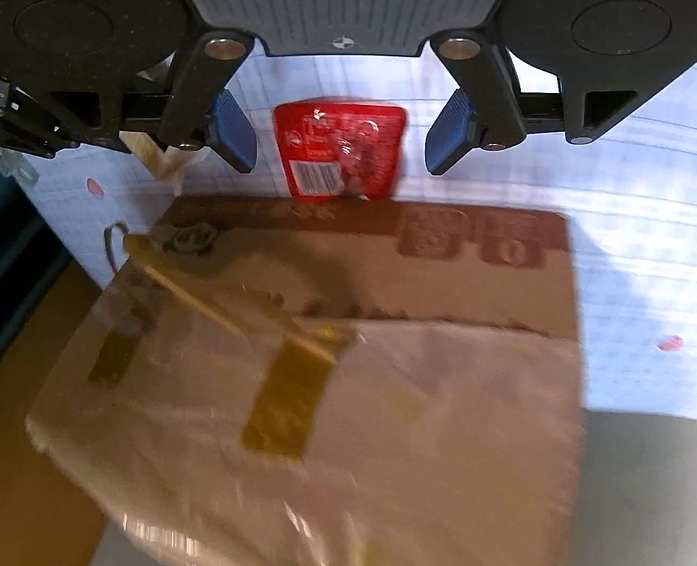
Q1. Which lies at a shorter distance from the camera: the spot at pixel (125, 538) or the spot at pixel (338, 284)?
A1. The spot at pixel (338, 284).

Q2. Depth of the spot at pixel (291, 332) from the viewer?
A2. 0.184 metres.

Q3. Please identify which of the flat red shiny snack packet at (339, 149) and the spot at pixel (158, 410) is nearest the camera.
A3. The spot at pixel (158, 410).

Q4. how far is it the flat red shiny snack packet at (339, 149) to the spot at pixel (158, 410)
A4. 0.169 metres.

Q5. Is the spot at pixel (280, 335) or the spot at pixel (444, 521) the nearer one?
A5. The spot at pixel (444, 521).

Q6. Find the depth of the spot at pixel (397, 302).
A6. 0.190 metres.

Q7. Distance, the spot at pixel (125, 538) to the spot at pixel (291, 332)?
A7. 1.187 metres.

